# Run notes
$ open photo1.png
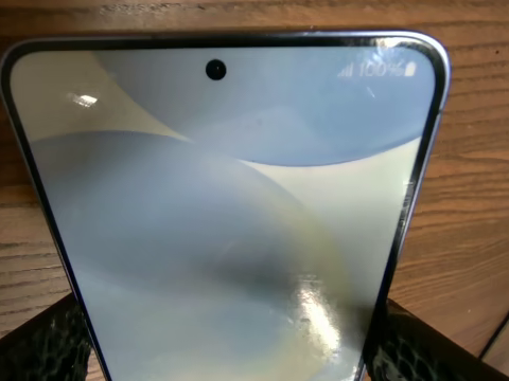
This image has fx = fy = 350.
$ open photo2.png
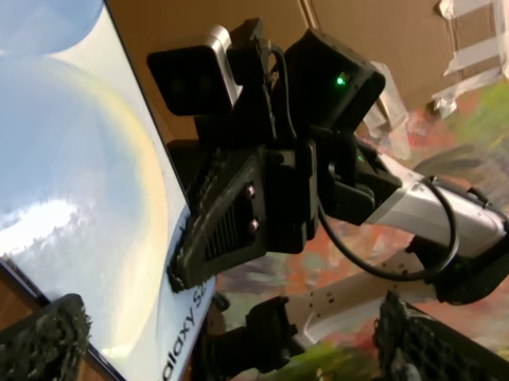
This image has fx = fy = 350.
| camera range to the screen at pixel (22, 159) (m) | 0.077 |
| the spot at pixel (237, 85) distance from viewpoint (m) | 0.185 |
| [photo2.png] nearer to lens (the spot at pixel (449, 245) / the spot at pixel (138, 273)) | spot at pixel (138, 273) |
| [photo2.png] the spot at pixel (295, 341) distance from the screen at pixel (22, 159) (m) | 0.459 |
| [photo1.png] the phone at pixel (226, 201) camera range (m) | 0.074 |
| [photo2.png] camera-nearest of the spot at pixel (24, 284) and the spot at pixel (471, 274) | spot at pixel (24, 284) |
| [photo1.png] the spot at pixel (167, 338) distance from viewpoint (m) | 0.091 |
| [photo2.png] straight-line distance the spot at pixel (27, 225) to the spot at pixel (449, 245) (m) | 0.415 |
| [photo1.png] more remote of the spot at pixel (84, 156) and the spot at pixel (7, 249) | spot at pixel (7, 249) |
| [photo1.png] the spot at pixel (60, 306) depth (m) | 0.078 |
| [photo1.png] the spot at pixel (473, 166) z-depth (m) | 0.213 |
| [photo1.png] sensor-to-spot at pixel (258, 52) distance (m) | 0.061 |
